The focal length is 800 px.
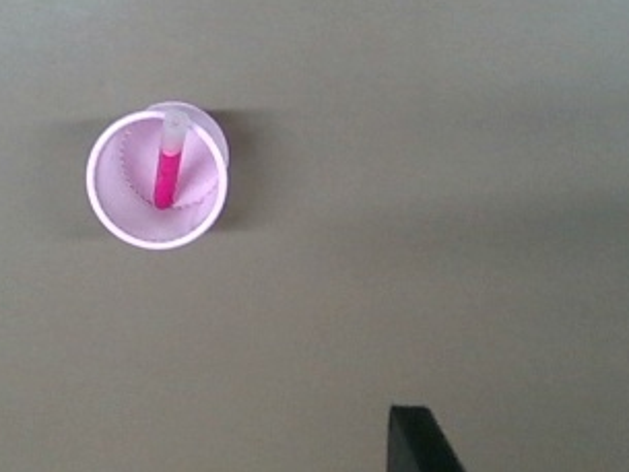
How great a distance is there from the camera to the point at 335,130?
59.5cm

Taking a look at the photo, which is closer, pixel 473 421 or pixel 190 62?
pixel 190 62

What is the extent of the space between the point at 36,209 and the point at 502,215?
13.87 inches

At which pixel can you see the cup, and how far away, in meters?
(157,178), 0.556 meters

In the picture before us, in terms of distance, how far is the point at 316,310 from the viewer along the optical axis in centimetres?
62.9

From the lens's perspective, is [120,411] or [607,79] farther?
[120,411]

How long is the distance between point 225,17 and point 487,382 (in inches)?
13.52

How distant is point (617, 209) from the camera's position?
62.4 centimetres

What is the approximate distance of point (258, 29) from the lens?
0.57 m

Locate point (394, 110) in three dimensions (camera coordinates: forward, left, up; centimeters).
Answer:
(59.4, -5.8, 9.3)

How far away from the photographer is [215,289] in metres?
0.62

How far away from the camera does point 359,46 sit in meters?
0.58

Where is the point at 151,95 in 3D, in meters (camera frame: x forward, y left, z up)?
(0.580, 0.121, 0.104)

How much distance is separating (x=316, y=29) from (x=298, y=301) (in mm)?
207

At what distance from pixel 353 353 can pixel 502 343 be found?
0.370 ft

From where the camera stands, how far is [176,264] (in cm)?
61.3

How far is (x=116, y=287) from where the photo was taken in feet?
2.02
